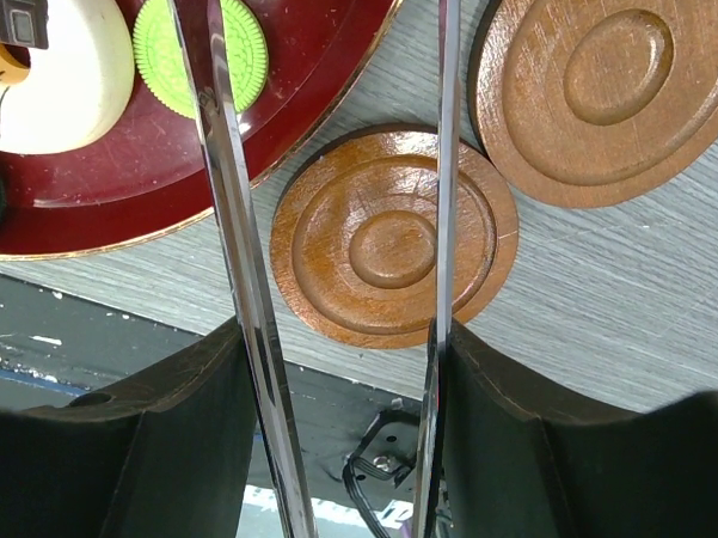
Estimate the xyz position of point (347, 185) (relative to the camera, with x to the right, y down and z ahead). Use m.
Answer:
(-0.005, -0.033, 0.187)

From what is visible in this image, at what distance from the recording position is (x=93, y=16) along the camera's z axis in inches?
5.22

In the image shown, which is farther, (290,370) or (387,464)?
(387,464)

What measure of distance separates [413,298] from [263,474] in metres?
0.16

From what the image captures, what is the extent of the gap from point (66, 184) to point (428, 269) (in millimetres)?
155

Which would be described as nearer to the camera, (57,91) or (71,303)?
(57,91)

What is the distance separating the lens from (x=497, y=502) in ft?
0.25

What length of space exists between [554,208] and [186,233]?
0.17 m

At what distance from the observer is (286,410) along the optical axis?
0.12 m

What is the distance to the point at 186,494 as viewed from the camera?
8.1cm

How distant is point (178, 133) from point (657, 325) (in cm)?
26.1

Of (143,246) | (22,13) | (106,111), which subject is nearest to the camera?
(22,13)

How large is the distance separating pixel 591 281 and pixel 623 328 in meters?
0.04

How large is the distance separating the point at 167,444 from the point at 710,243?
0.851 ft

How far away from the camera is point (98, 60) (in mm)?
136

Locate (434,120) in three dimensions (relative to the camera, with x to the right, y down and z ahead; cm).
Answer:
(3.0, -5.9, 18.5)

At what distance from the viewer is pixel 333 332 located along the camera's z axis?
8.90 inches

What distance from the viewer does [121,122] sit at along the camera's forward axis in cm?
17.2

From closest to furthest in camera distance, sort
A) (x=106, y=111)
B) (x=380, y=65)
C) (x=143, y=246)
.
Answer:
(x=106, y=111)
(x=380, y=65)
(x=143, y=246)

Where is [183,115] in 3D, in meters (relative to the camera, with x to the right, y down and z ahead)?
(-0.063, -0.055, 0.165)

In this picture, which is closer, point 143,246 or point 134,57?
point 134,57

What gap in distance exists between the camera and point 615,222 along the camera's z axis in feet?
0.72

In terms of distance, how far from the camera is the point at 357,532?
341mm
